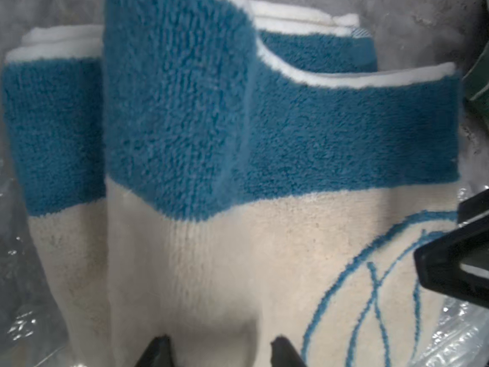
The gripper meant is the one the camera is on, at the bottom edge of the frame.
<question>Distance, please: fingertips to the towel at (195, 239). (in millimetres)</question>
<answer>I'd put it at 40mm.</answer>
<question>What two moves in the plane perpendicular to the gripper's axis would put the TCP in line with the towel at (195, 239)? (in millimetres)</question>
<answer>It's 9mm to the left and 38mm up in the gripper's frame.</answer>
